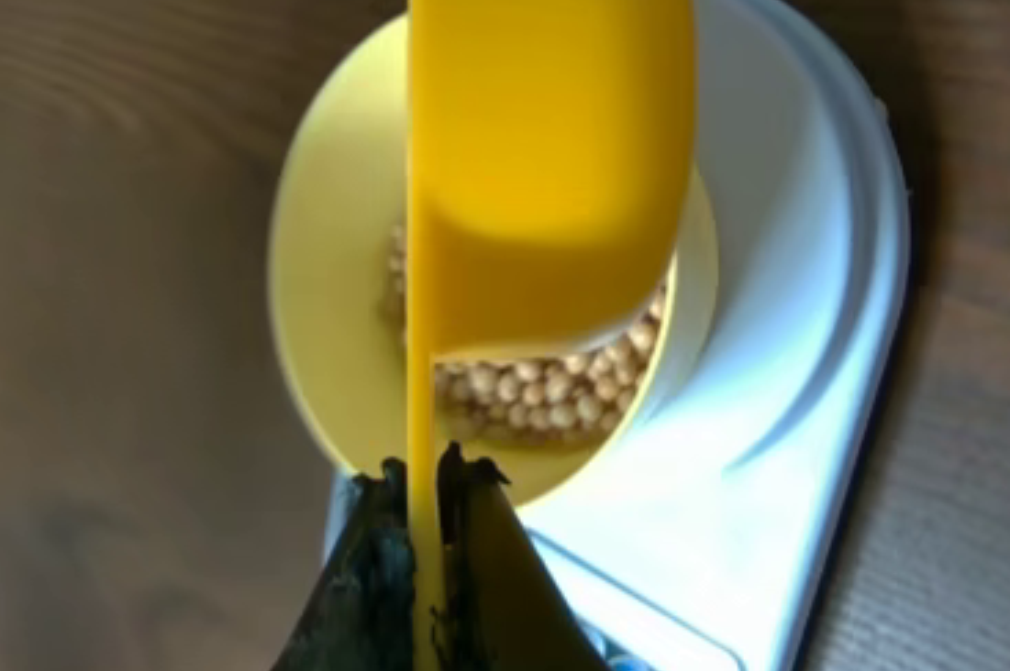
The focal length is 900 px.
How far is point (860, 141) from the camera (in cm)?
19.7
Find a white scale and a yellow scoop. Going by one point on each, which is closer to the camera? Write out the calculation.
White scale: at (683, 534), depth ≈ 22.2 cm
Yellow scoop: at (551, 20), depth ≈ 9.1 cm
Depths: 9.1 < 22.2
Closer: yellow scoop
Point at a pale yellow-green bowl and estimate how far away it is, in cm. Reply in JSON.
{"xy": [342, 185], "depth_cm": 24.9}
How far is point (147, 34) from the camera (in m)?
0.464
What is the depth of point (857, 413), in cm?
20.0
